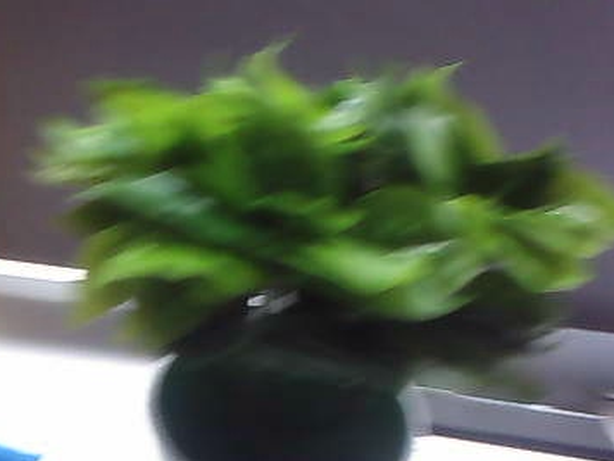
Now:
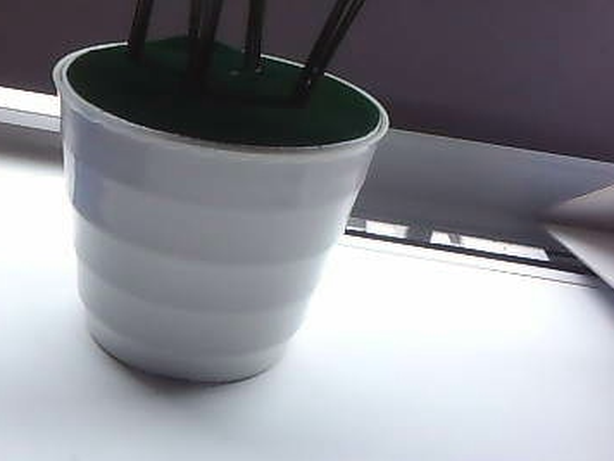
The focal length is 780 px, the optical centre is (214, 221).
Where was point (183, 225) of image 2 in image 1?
out of view
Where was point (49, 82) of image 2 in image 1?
hidden
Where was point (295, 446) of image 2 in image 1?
out of view
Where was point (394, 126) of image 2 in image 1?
hidden
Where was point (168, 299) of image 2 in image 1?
out of view
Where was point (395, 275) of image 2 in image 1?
out of view
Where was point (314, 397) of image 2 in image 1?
out of view
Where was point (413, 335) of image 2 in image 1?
out of view
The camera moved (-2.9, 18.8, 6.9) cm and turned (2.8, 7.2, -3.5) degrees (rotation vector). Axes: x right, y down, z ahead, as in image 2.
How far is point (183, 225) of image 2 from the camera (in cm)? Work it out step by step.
Same point in image 1: out of view, so can't triangulate
Estimated depth ~ 32.8 cm
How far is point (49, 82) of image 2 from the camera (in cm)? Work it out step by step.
Same point in image 1: hidden, so can't triangulate
Estimated depth ~ 66.7 cm
